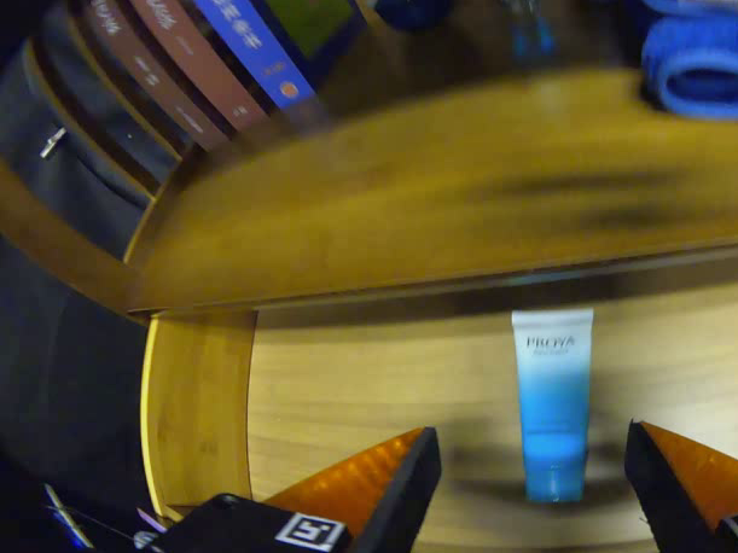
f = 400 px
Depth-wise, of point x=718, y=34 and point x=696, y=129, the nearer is point x=718, y=34.
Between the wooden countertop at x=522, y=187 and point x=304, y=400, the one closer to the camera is the wooden countertop at x=522, y=187.
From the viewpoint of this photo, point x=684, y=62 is 9 cm away.
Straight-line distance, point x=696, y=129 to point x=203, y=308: 25 cm.
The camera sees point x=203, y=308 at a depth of 20 cm.
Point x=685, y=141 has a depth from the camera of 11 cm.
